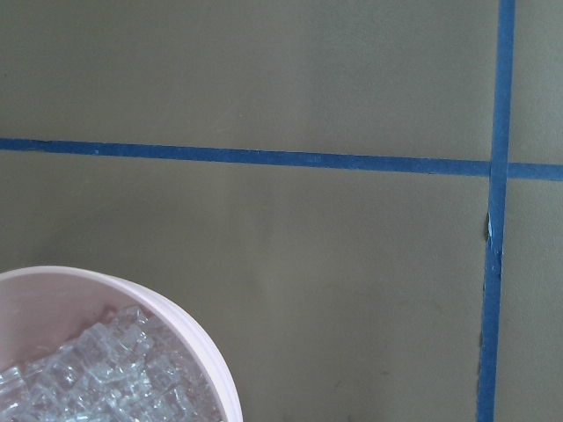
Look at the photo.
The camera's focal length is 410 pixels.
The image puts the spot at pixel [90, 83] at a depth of 32.0 cm.
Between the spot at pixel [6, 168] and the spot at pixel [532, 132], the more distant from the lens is the spot at pixel [6, 168].
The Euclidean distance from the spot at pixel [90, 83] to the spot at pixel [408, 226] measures 26.5 cm.
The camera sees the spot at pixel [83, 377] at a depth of 24.7 cm.
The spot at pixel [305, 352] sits 27.7 cm from the camera.
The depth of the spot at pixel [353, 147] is 28.3 cm.
